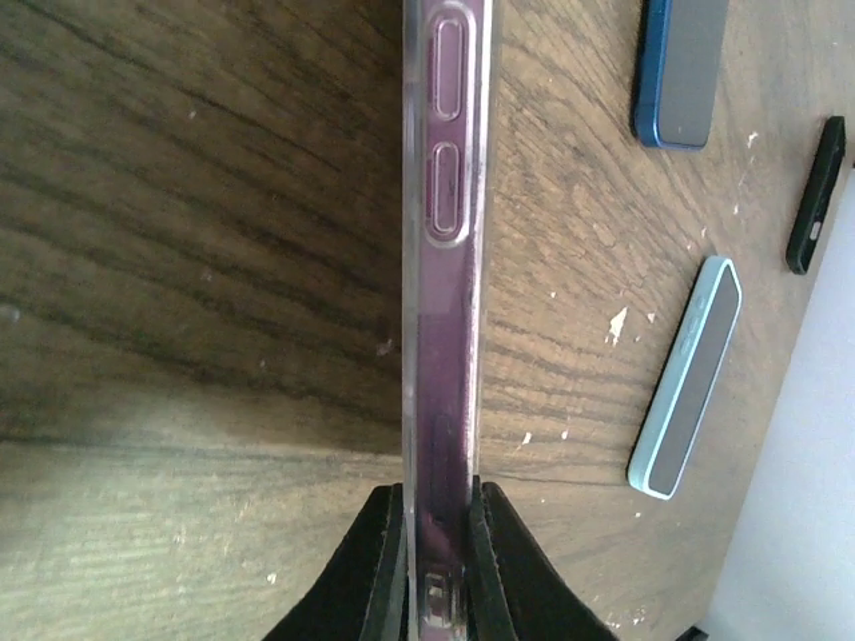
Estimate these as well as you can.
Trimming a strip off just one side edge, which side, right or left, would you crop to cut out the purple phone at [449, 36] but keep the blue phone at [684, 32]?
A) left
B) right
A
If you were aiming the camera, would you swing it right or left to put the teal-edged phone at [665, 440] dead centre?
A) left
B) right
B
If the photo were cut vertically halfway between the teal-edged phone at [665, 440] and the purple phone at [449, 36], would the teal-edged phone at [665, 440] be on the left or right piece?
A) left
B) right
B
